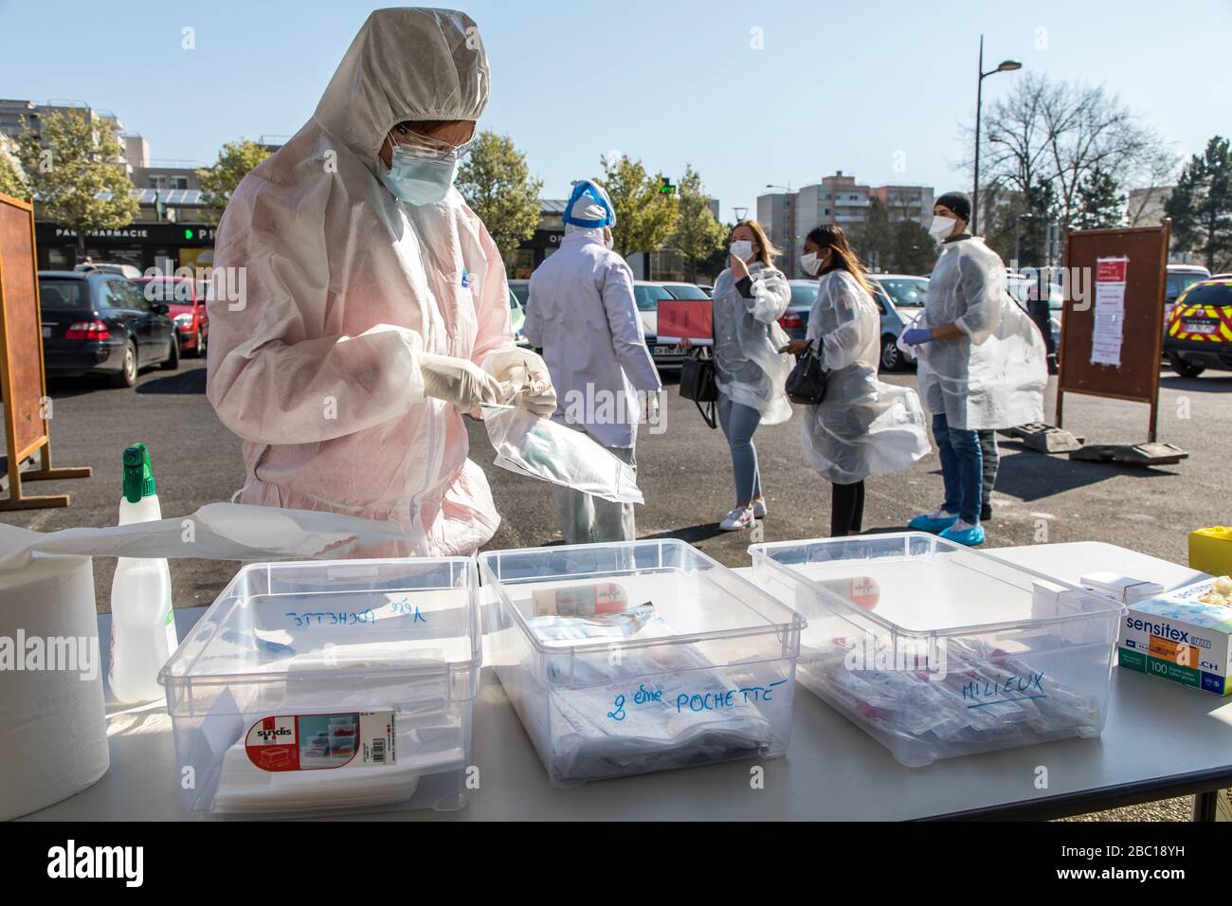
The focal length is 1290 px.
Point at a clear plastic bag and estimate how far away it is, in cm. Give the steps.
Location: (557, 455)
Endpoints: (483, 419), (644, 499)
Span in pixels = sqrt((644 - 483)**2 + (499 - 419)**2) = 180 px
True span ~ 23.5 cm
Distance = focal length * true span / span in pixels = 1290 * 23.5 / 180 = 168.4 cm
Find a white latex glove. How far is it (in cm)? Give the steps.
Location: (459, 382)
Endpoints: (419, 366), (504, 400)
Span in pixels = sqrt((504 - 419)**2 + (400 - 366)**2) = 92 px
True span ~ 11.9 cm
Distance = focal length * true span / span in pixels = 1290 * 11.9 / 92 = 166.9 cm
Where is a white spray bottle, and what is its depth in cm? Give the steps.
Location: (139, 594)
Endpoints: (139, 443), (139, 700)
Span in pixels = 700 - 443 = 257 px
True span ~ 31.6 cm
Distance = focal length * true span / span in pixels = 1290 * 31.6 / 257 = 158.6 cm
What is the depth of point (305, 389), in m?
1.577
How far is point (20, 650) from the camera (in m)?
1.324
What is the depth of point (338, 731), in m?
1.321
